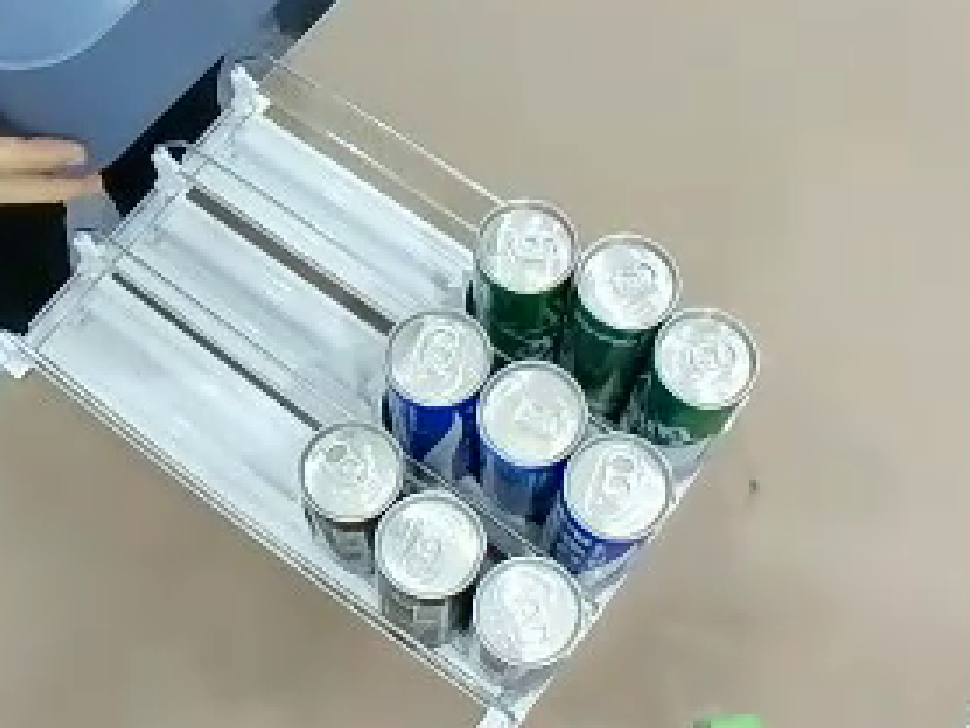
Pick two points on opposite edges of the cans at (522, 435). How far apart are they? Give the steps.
Physical span ~ 4.7 cm
Edges: (476, 412), (567, 459)
Span in the image = sqrt((567 - 476)**2 + (459 - 412)**2) = 102 px
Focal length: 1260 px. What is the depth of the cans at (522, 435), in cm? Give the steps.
Distance from the camera = focal length * physical span / span in the image = 1260 * 4.7 / 102 = 58.1 cm
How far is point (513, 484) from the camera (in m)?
0.605
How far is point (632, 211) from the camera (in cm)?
77.6
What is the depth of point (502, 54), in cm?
82.4
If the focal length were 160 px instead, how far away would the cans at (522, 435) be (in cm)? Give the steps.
Distance from the camera = focal length * physical span / span in the image = 160 * 4.7 / 102 = 7.4 cm
